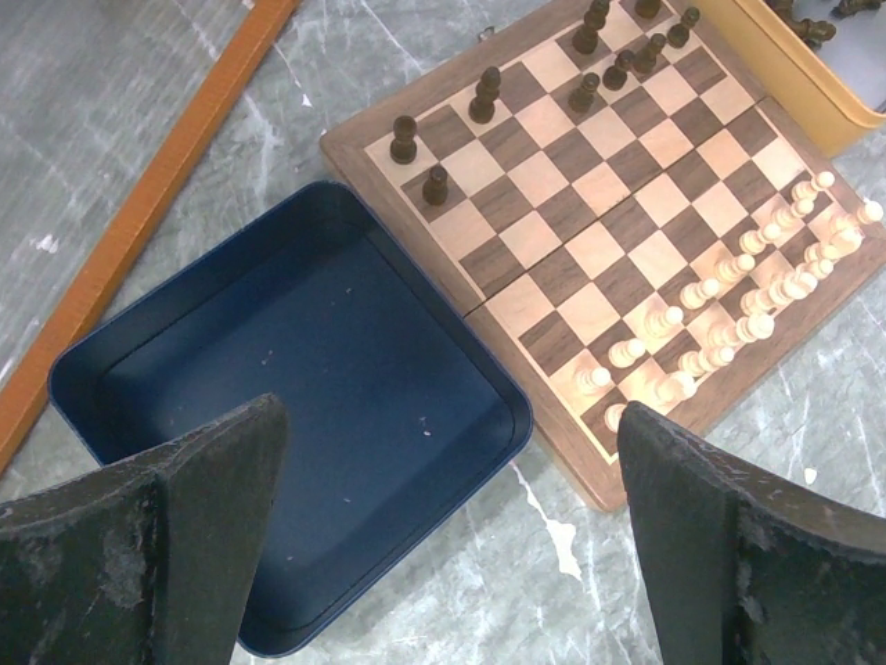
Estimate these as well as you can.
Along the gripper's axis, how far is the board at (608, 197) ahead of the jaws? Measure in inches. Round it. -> 9 in forward.
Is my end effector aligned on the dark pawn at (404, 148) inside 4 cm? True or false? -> False
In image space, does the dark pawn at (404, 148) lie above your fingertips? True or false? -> True.
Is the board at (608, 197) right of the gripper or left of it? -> Going by the photo, right.
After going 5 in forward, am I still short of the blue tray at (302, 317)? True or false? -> True
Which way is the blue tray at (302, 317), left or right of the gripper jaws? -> Pretty sure it's left.
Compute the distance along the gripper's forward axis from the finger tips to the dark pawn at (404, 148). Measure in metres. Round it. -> 0.24 m.
